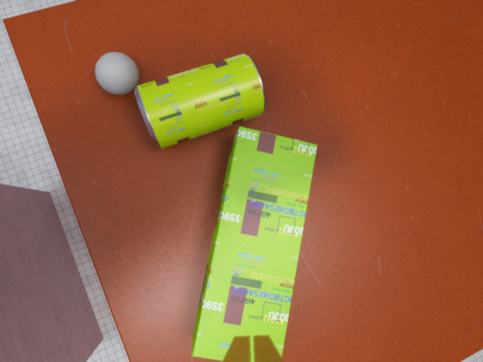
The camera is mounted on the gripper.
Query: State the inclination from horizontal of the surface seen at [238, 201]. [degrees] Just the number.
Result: 0
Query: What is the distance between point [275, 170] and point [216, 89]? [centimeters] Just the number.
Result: 9.7
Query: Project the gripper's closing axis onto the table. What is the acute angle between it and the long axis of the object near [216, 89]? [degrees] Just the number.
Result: 19
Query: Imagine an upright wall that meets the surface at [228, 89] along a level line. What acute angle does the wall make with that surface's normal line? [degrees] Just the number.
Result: 13
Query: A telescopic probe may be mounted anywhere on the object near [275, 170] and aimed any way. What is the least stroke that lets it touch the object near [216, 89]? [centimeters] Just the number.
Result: 0.9
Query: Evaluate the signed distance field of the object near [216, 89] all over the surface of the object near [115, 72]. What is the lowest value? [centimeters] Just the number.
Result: 1.0
